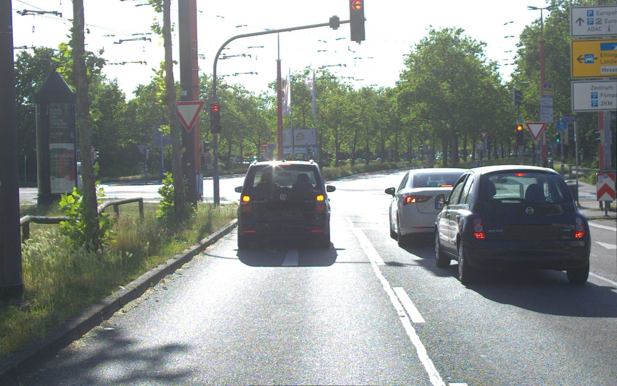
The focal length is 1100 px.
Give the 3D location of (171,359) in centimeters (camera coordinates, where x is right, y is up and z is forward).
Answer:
(-107, -135, 874)

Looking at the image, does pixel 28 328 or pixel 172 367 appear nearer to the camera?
pixel 172 367

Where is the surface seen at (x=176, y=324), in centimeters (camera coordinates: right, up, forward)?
(-124, -129, 1058)

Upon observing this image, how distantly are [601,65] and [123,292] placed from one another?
25.1 meters

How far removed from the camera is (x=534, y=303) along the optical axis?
12273 mm

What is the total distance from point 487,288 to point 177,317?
4343 millimetres

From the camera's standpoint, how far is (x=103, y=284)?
12459 mm

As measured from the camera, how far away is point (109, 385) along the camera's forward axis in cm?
772

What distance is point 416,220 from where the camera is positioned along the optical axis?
66.2 ft

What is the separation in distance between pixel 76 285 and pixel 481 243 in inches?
196

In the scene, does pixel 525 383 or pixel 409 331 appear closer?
pixel 525 383

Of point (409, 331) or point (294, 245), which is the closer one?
point (409, 331)

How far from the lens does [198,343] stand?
369 inches

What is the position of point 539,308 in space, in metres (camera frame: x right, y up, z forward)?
(2.52, -1.29, 11.92)

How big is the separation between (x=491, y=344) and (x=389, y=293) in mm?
3699

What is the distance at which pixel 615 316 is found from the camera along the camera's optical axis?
11.2 m

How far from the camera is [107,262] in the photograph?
42.3ft

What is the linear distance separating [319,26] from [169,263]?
14817mm

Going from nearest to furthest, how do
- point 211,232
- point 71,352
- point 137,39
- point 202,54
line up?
point 71,352, point 211,232, point 137,39, point 202,54

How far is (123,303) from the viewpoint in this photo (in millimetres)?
11230

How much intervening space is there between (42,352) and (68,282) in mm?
3842

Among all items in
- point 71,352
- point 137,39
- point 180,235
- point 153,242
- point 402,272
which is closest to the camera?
point 71,352

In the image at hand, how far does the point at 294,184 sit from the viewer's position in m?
20.0
